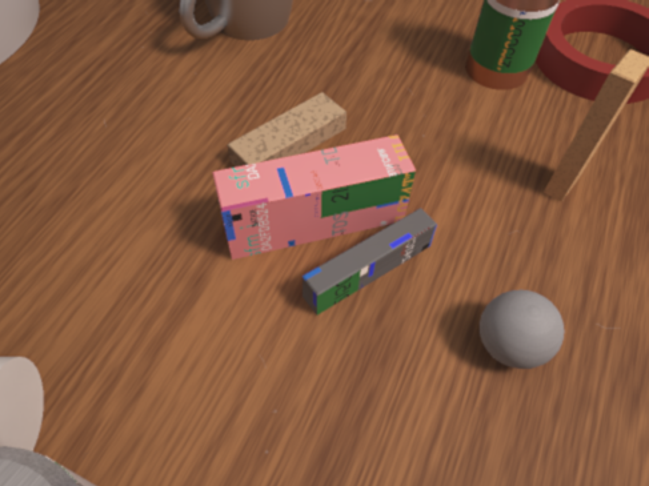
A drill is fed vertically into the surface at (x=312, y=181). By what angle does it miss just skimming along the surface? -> 90 degrees.
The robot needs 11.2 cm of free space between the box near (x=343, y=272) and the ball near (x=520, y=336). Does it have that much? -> No.
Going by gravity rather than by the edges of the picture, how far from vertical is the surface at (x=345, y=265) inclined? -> 90 degrees.
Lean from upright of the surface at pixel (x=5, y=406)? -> 0 degrees.
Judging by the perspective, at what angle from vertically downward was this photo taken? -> 35 degrees.
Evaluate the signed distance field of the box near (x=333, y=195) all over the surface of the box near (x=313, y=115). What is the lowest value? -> 2.6 cm.
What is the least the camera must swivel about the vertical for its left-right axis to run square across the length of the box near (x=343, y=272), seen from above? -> 53 degrees.
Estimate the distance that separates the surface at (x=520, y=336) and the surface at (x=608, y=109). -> 13.2 cm.
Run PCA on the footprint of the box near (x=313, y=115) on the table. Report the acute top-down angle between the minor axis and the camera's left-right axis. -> 48 degrees.
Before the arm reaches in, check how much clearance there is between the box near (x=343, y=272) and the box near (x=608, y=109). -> 9.0 cm.
